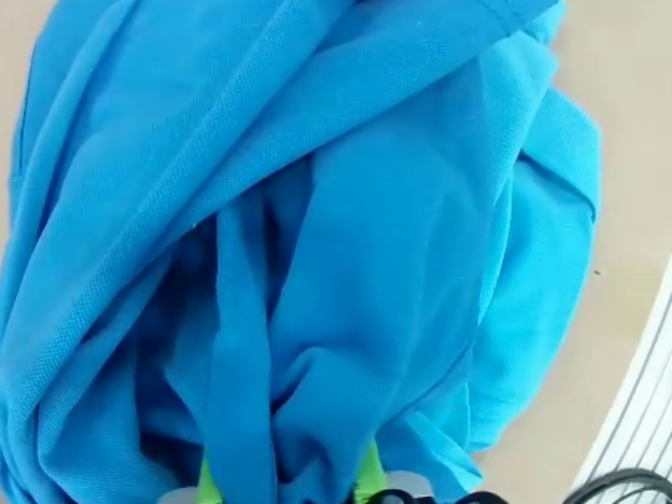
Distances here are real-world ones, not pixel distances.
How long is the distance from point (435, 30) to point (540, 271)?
135mm

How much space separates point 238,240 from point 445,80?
7.3 cm

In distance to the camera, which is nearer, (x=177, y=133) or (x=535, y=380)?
(x=177, y=133)

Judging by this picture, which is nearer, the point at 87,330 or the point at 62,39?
the point at 87,330

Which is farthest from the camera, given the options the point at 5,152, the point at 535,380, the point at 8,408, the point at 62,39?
the point at 535,380

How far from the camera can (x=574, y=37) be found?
252mm

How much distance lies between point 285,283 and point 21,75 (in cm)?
18.1

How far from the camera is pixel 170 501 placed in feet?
0.350

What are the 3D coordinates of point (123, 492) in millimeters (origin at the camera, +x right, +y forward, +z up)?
(-57, 126, -65)

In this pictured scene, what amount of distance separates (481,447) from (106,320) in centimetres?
19.3

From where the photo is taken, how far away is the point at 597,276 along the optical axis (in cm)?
26.7

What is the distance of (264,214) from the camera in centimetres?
13.7

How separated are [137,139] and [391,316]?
0.272 ft

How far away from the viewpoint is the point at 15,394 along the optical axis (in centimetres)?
11.8

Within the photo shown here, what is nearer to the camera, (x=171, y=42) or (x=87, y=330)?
(x=87, y=330)

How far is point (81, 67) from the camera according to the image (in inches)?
6.17

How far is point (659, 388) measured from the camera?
45.4 cm

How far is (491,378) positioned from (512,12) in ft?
0.532

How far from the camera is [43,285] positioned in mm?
132

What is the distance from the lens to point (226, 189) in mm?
129

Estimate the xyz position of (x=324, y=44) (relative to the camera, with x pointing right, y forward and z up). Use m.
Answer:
(-0.002, 0.135, 0.055)

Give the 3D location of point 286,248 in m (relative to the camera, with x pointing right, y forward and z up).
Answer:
(-0.013, 0.136, 0.001)

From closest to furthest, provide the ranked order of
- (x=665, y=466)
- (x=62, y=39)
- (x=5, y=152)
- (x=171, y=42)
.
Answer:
1. (x=171, y=42)
2. (x=62, y=39)
3. (x=5, y=152)
4. (x=665, y=466)
